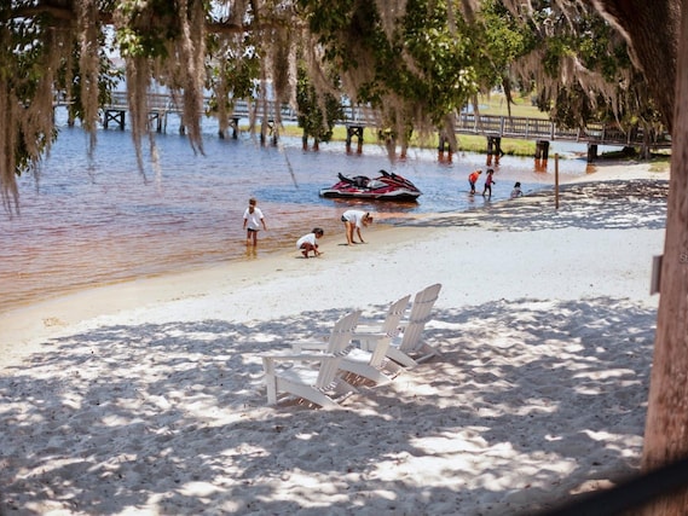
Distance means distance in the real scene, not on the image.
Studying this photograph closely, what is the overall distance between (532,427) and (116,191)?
1355 inches

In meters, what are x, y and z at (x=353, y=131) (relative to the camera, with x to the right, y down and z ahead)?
(0.63, -8.30, 64.57)

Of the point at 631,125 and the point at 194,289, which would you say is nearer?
the point at 194,289

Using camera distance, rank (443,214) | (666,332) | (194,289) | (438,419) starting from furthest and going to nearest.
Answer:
(443,214), (194,289), (438,419), (666,332)

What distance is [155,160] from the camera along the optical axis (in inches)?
304

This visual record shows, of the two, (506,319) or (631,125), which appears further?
(631,125)

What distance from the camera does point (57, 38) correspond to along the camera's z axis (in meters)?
7.67

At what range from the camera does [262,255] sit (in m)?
23.2

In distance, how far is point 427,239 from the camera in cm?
2221

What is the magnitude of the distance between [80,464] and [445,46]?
4519 millimetres

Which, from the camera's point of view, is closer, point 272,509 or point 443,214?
point 272,509

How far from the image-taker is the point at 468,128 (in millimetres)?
48128

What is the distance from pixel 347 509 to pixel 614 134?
45.1 metres

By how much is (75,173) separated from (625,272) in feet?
124

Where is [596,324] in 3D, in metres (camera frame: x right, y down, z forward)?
(2.76, 0.73, 10.78)

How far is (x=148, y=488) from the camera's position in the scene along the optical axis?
677 cm

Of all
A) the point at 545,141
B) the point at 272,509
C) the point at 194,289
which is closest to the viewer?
the point at 272,509

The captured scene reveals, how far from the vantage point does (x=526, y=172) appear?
50.2 m

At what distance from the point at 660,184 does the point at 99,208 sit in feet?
62.0

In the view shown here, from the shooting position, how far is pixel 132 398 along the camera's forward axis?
914cm

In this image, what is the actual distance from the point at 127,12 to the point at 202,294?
1000 cm

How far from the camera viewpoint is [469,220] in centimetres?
2622

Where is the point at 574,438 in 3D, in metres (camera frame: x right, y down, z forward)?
(1.64, 1.28, 7.03)
